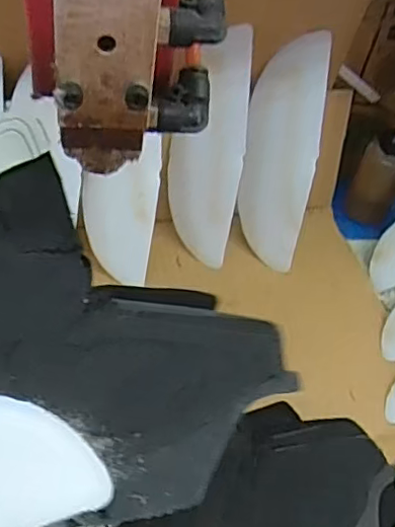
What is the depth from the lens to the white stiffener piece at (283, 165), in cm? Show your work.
Opposite edges: (308, 32), (275, 270)
Physical size across the line of sight ≈ 22.8 cm
Apparent size = sqrt((308 - 275)^2 + (270 - 32)^2) = 240 px
Focal length ≈ 600 px
Depth = focal length * physical size / apparent size = 600 * 22.8 / 240 = 57.0 cm
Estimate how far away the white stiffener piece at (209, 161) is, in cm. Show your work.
Opposite edges: (231, 26), (197, 260)
Physical size across the line of sight ≈ 22.2 cm
Apparent size = sqrt((231 - 197)^2 + (260 - 26)^2) = 236 px
Depth = focal length * physical size / apparent size = 600 * 22.2 / 236 = 56.4 cm
